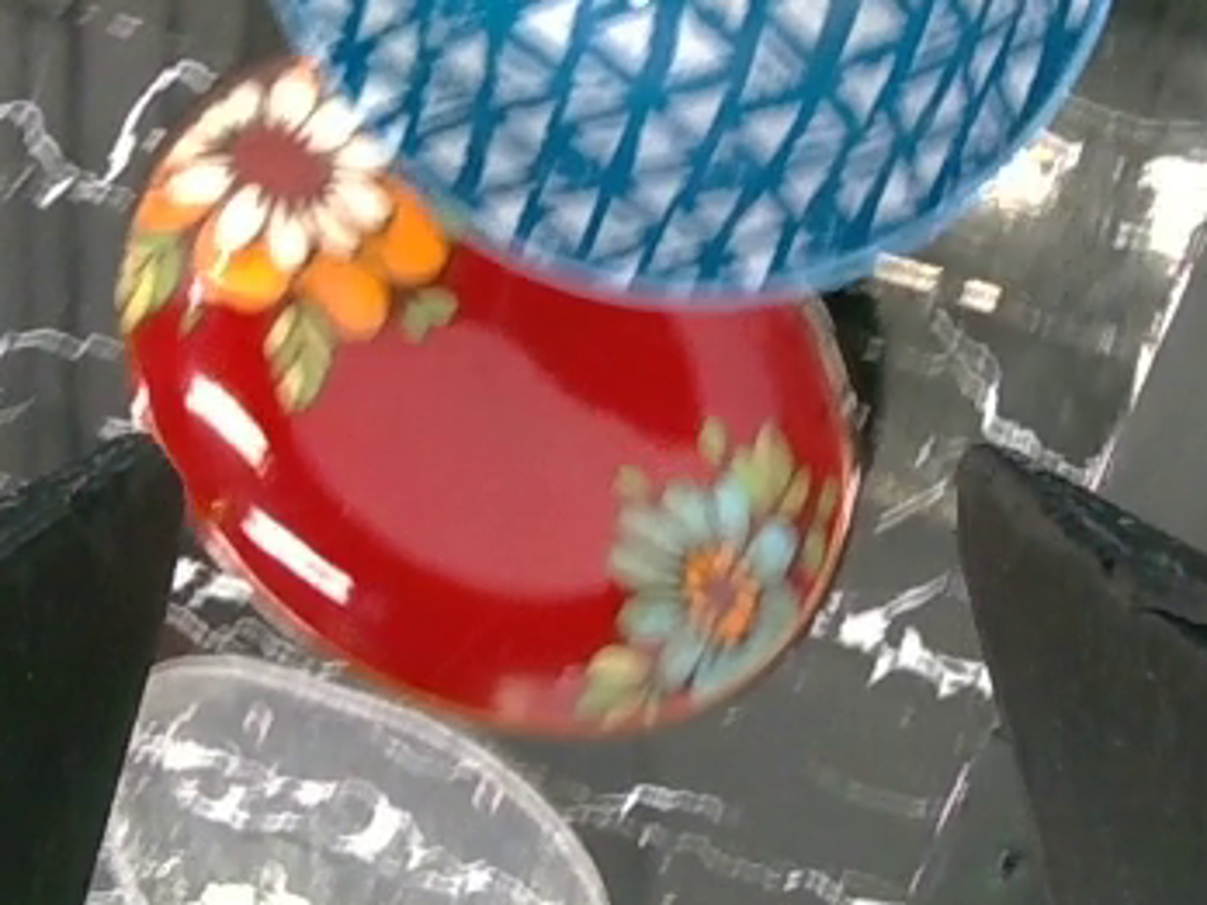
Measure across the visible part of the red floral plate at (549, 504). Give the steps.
True size ~ 15.8 cm
Opposite edges: (123, 269), (819, 598)
Apparent size = sqrt((819 - 123)**2 + (598 - 269)**2) = 770 px
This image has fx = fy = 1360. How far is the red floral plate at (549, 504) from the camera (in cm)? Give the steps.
Depth = focal length * true size / apparent size = 1360 * 15.8 / 770 = 27.9 cm
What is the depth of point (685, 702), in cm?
28.2
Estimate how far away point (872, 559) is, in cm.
27.4
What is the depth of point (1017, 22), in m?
0.167
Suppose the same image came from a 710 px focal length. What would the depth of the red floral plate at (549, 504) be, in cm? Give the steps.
Depth = focal length * true size / apparent size = 710 * 15.8 / 770 = 14.6 cm
